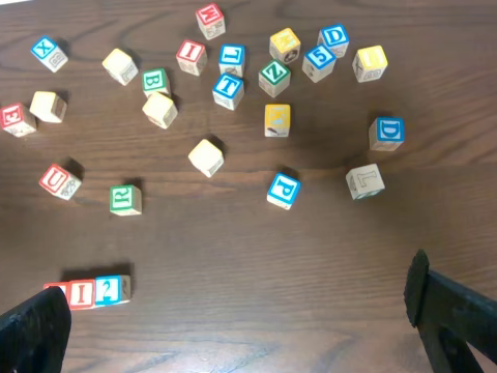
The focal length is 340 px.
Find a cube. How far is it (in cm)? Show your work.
Pixel: (363, 176)
Endpoints: (349, 186), (380, 176)
Size in the image = sqrt((380 - 349)**2 + (186 - 176)**2) = 33 px
Physical size ~ 3.5 cm
Distance from the camera = focal length * physical size / size in the image = 340 * 3.5 / 33 = 36.1 cm
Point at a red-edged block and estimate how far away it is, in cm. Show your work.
Pixel: (81, 286)
Endpoints: (81, 280), (81, 309)
Size in the image = 309 - 280 = 29 px
Physical size ~ 3.1 cm
Distance from the camera = focal length * physical size / size in the image = 340 * 3.1 / 29 = 36.3 cm
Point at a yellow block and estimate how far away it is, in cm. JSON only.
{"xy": [286, 40], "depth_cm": 43.6}
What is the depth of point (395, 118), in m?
0.40
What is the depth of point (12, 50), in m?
0.51
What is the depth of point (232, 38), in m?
0.48
